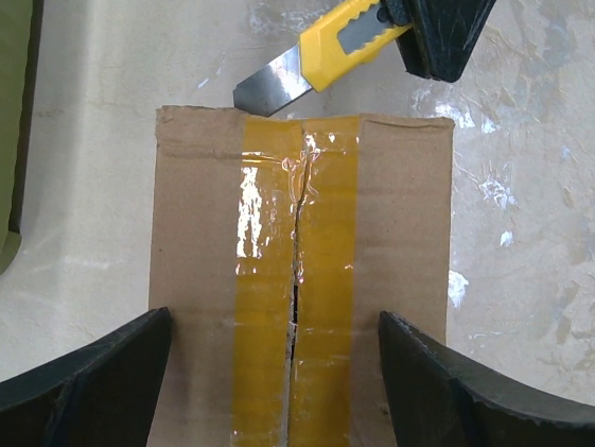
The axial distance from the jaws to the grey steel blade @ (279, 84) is 7.7 cm.
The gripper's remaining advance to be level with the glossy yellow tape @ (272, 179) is 3.7 cm.
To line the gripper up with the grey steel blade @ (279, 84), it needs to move 0.2 cm to the right.
